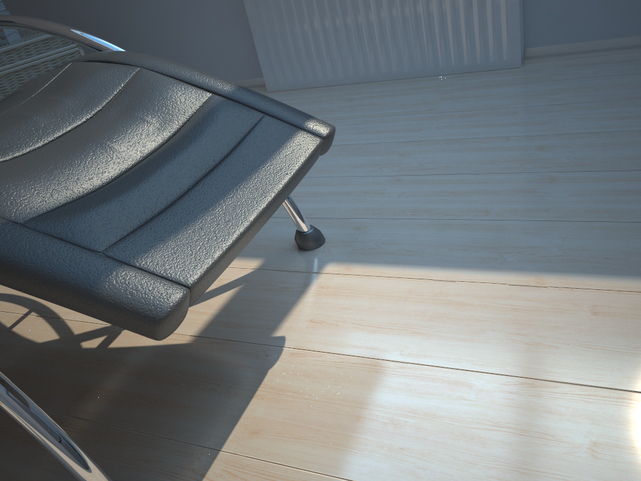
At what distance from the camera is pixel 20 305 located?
58.5 inches

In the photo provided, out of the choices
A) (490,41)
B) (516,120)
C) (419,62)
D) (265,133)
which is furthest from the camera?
(419,62)

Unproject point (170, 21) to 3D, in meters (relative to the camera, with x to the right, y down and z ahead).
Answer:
(-0.78, -1.14, 2.90)

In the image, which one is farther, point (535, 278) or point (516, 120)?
point (516, 120)

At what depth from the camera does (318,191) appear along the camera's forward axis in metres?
1.69

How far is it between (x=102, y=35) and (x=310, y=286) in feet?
8.30

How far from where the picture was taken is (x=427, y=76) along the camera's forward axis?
2.42 meters

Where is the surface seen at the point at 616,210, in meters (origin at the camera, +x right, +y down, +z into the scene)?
(0.68, -0.07, 1.27)

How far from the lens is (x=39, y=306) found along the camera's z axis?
1458mm

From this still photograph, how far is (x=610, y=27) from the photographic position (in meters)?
2.18

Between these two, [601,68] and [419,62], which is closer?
[601,68]

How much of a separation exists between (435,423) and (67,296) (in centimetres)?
58

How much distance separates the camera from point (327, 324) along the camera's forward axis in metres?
1.15

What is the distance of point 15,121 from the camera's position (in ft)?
3.32

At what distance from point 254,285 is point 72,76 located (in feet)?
1.96

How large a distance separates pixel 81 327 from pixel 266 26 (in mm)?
1762

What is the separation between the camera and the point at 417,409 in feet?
2.99

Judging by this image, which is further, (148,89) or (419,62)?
(419,62)

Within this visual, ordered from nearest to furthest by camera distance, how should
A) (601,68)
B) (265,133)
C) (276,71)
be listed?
(265,133) → (601,68) → (276,71)

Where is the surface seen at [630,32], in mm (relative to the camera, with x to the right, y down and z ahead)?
(1207, -808, 2161)

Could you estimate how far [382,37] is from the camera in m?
2.41

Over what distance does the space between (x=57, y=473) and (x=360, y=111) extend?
1.69m

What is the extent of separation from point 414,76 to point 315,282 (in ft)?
4.88
